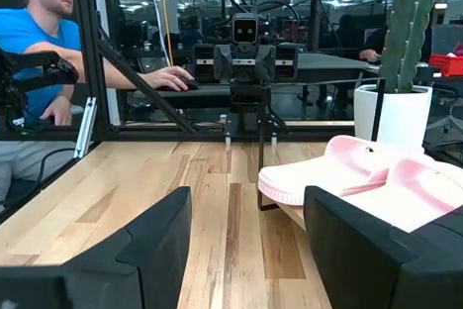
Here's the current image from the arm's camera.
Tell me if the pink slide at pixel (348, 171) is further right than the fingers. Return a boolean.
true
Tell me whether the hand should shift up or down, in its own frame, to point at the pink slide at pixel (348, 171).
down
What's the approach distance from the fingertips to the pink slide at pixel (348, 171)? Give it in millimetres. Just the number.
291
